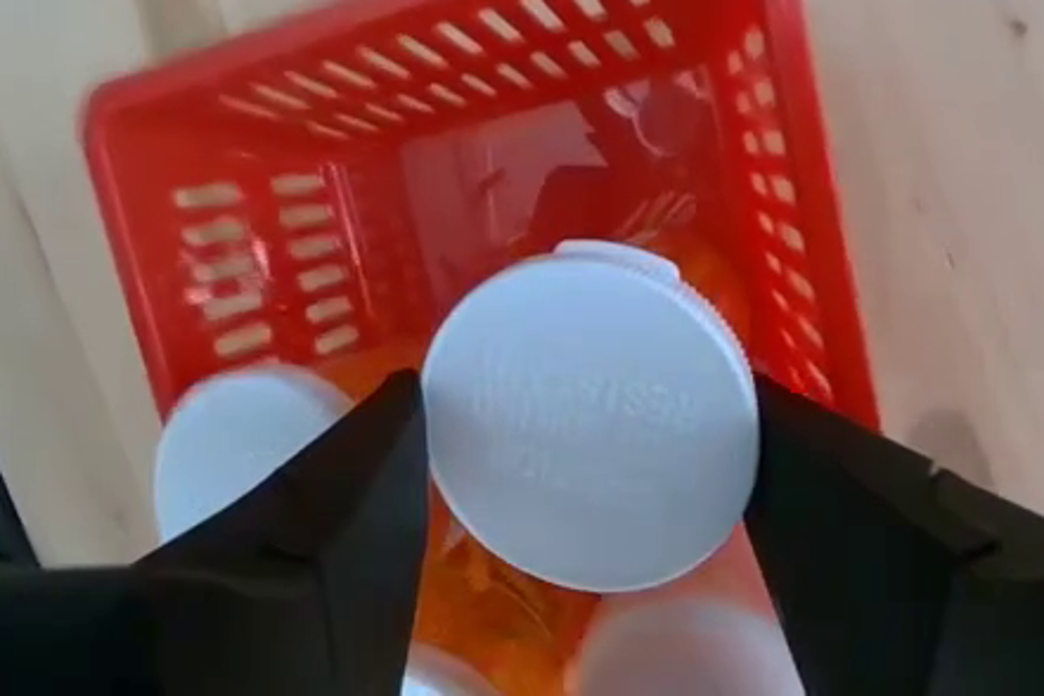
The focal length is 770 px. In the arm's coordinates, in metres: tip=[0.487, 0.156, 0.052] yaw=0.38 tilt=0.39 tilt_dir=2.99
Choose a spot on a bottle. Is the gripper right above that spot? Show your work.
Bottle: at (590, 413)
Where the gripper would land: (593, 403)
Error right in the image ≈ 0.004 m
Error up in the image ≈ 0.004 m
Image right, in the arm's axes = (cos(yaw), sin(yaw)) = (cos(0.38), sin(0.38)) = (0.929, 0.371)
Image up, in the arm's axes = (-sin(yaw), cos(yaw)) = (-0.371, 0.929)
Move = error right × image right + error up × image up = 0.004 × (0.929, 0.371) + 0.004 × (-0.371, 0.929) = (0.002, 0.005) m
Target = tip + move = (0.487, 0.156) + (0.002, 0.005) = (0.489, 0.161) m
Length of the move = √(0.002² + 0.005²) = 0.005 m
Lined up (within 0.02 m)? 0.005 < 0.02, so yes
